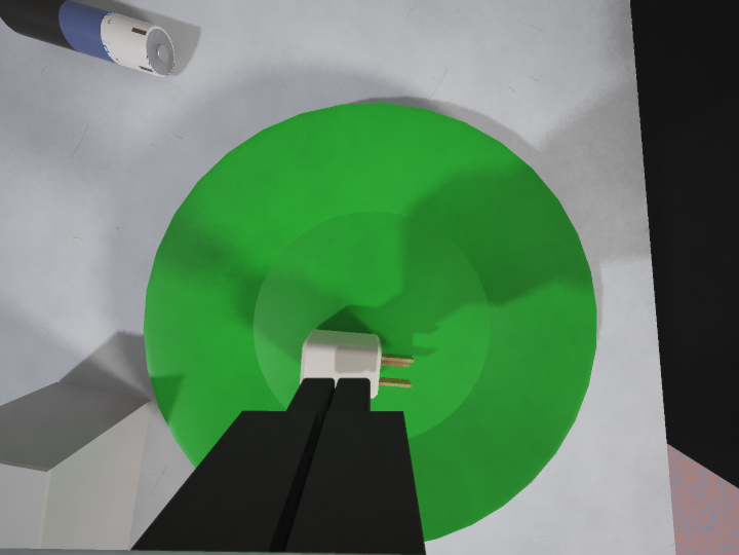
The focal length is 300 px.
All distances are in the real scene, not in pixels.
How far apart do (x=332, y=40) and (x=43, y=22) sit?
0.433 ft

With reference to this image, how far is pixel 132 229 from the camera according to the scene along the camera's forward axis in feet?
0.547

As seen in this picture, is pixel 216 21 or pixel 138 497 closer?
pixel 216 21

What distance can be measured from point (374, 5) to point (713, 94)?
546mm

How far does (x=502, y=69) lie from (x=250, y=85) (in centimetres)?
13.5

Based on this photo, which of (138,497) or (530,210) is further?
(138,497)

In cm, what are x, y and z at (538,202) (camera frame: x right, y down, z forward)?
(8.4, -3.7, 15.2)

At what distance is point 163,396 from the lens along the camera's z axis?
155 mm

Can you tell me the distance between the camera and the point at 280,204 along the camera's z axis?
0.157 meters

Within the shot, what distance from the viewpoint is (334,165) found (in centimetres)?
15.4

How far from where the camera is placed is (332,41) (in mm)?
161

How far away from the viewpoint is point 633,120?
16.7 cm

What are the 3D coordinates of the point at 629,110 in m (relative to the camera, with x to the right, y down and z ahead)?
(0.142, -0.091, 0.166)

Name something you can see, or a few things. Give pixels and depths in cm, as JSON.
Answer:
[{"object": "plate", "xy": [393, 268], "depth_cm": 16.7}, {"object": "plug", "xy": [349, 359], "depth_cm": 14.3}, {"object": "battery", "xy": [92, 33], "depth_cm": 14.0}]

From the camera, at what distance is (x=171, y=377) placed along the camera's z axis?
0.513 ft

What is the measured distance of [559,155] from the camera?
0.167m

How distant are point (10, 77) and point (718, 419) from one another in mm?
866
